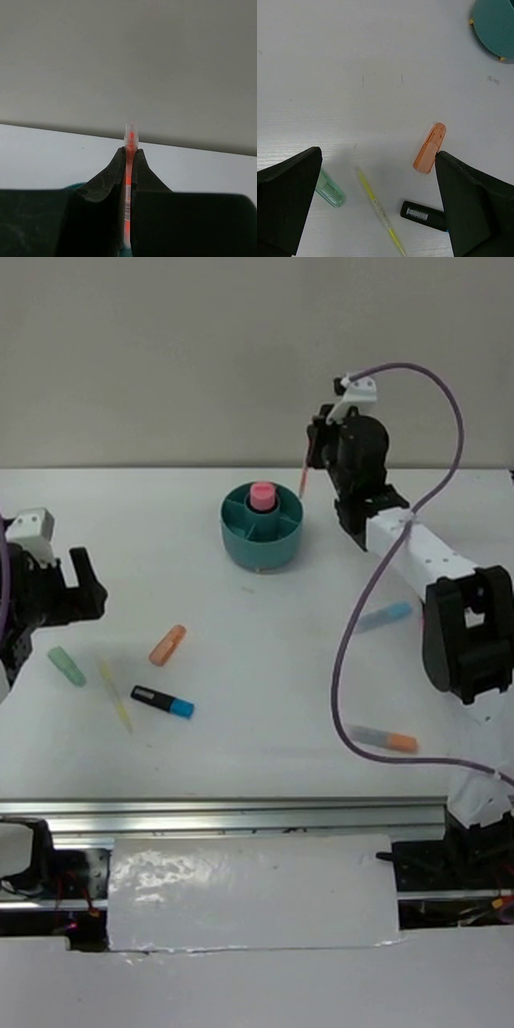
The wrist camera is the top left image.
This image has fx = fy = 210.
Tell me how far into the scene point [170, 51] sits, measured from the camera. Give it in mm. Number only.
255
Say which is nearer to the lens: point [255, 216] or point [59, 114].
point [255, 216]
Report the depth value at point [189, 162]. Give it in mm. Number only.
393
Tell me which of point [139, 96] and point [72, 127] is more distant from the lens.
point [72, 127]
